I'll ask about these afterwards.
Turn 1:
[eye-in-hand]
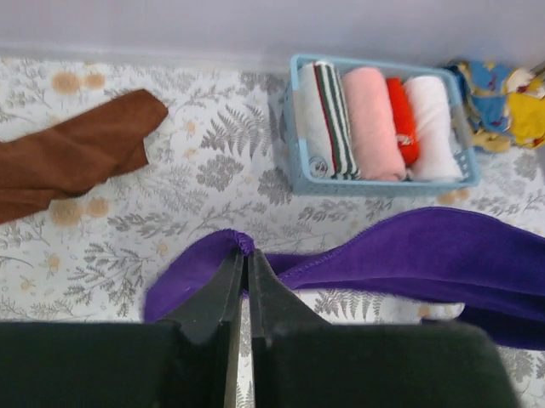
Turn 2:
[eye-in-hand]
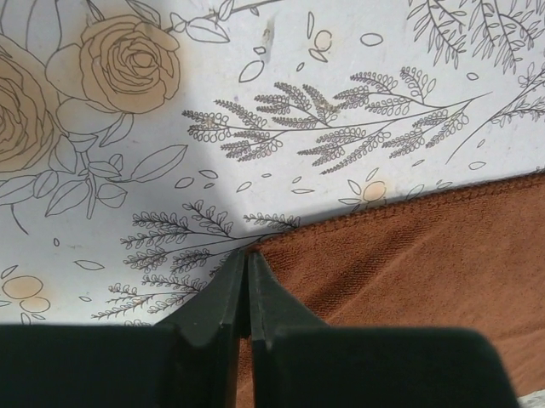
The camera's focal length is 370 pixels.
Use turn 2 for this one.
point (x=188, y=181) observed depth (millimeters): 124
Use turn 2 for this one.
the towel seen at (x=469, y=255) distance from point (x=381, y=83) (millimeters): 125
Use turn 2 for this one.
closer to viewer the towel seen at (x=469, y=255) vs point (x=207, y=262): point (x=207, y=262)
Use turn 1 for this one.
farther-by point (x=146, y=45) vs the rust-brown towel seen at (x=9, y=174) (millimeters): 127
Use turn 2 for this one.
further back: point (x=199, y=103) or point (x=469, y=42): point (x=469, y=42)
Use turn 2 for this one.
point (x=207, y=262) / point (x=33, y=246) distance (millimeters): 62
